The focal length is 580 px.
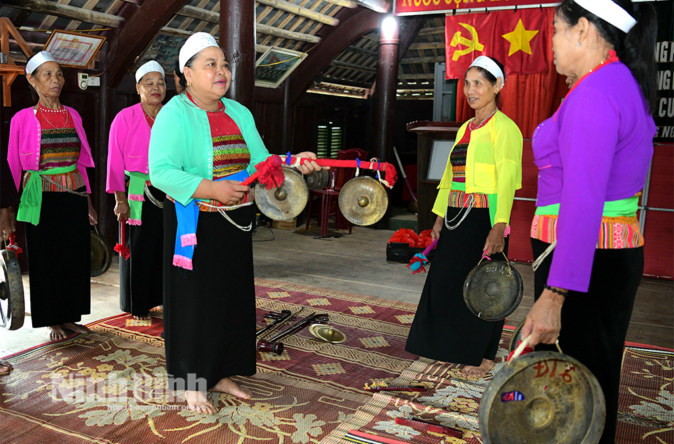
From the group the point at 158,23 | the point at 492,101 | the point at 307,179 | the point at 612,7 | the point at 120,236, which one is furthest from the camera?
the point at 307,179

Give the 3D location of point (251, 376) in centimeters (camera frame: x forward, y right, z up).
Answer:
(307, -46, -82)

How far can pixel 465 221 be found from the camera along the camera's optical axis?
3059mm

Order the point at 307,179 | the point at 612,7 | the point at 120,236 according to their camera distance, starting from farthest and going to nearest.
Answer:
the point at 307,179, the point at 120,236, the point at 612,7

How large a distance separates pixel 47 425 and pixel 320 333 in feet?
5.48

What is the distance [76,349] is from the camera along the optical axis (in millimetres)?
3439

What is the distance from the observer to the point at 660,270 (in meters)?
5.90

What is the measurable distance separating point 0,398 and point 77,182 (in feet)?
4.49

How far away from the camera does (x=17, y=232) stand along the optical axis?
17.4 feet

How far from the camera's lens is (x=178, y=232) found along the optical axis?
8.32 feet

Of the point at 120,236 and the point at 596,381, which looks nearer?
the point at 596,381

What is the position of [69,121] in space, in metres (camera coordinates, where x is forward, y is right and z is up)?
(3.55, -1.65, 0.62)

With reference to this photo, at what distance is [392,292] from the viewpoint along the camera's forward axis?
5.07 m

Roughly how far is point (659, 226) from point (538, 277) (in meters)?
5.04

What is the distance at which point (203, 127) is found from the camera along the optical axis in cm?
253

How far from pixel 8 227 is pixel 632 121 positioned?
3257 millimetres

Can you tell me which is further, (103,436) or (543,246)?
(103,436)

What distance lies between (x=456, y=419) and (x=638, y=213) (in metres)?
4.35

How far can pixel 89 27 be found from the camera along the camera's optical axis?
582cm

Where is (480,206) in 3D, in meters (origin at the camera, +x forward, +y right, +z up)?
(3.02, 0.75, 0.08)

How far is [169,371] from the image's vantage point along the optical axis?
2713 mm

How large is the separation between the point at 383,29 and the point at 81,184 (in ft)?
19.0

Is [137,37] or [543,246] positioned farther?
[137,37]
